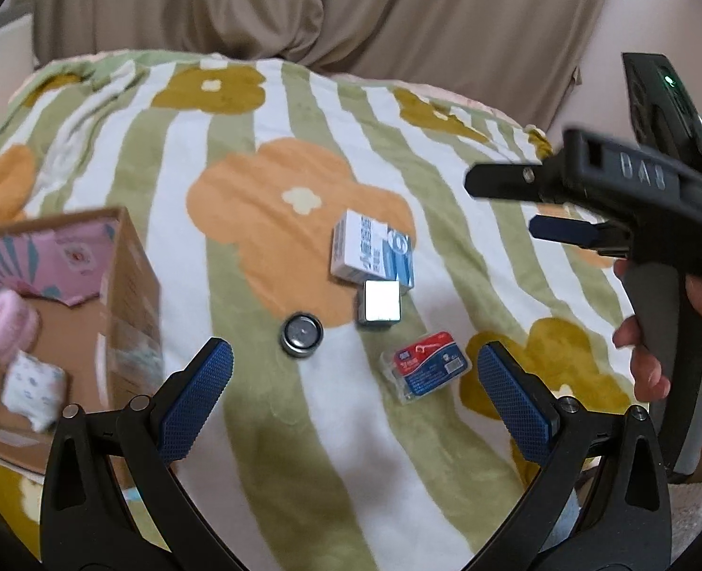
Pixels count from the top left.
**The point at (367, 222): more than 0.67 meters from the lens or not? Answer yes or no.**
no

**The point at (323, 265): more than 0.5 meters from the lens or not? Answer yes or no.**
no

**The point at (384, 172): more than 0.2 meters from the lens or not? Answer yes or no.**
yes

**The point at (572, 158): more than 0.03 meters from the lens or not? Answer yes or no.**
yes

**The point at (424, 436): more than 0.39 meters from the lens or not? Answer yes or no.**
no

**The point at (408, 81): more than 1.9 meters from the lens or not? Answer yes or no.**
no

